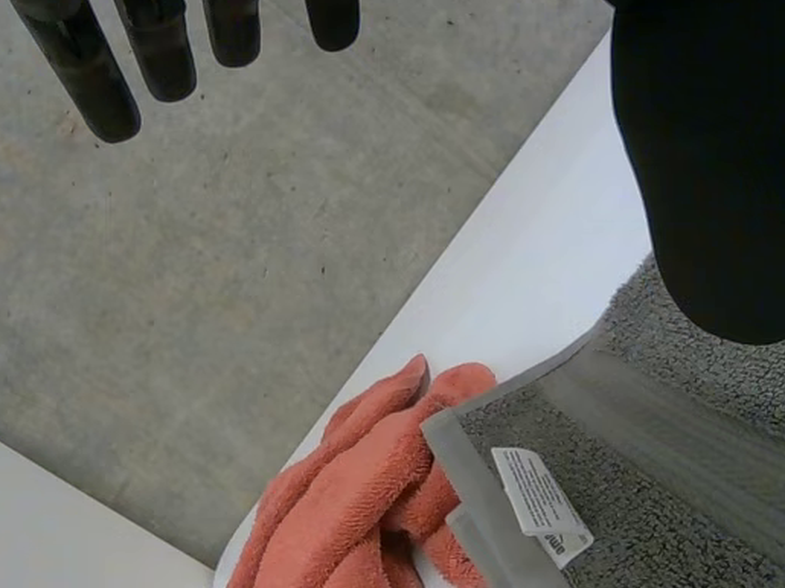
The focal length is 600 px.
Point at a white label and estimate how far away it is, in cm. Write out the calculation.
Location: (540, 504)
Opposite edges: (501, 448), (574, 559)
Size in pixels = sqrt((574 - 501)**2 + (559 - 448)**2) = 133 px
Real size ~ 5.5 cm
Depth = focal length * real size / size in pixels = 600 * 5.5 / 133 = 24.8 cm
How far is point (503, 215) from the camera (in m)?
0.59
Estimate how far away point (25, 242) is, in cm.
63.3
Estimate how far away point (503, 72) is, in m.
0.69
